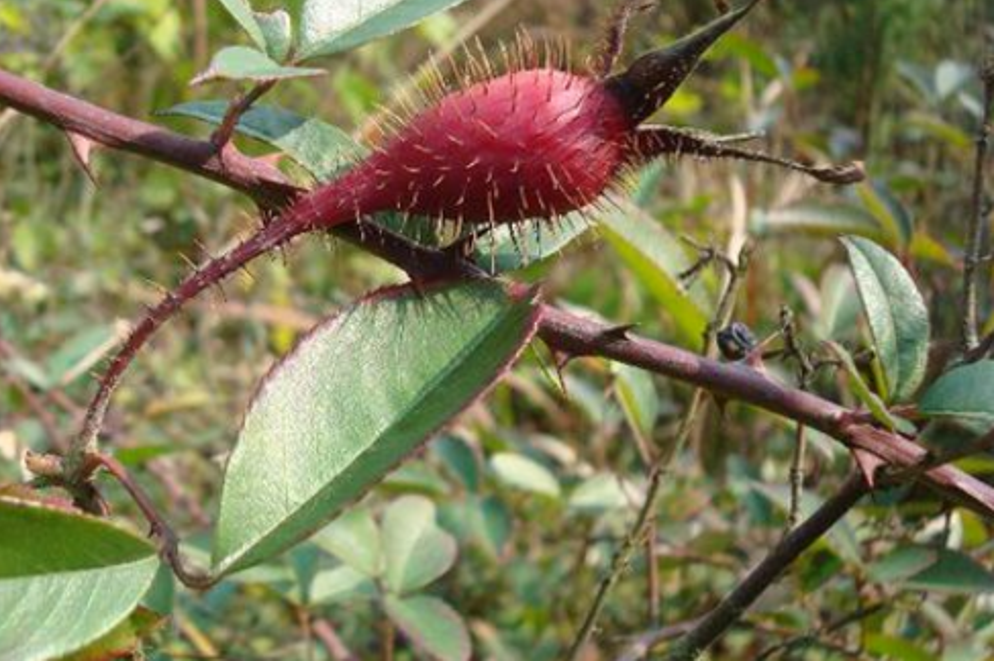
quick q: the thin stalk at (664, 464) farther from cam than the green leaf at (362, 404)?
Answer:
Yes.
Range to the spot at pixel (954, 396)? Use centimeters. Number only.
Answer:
25.7
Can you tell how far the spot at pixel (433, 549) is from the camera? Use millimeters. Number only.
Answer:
355
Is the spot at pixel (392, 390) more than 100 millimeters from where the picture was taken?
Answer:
Yes.
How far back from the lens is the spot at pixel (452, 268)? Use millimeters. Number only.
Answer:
241
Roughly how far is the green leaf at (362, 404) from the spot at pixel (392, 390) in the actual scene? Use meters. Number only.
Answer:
0.004
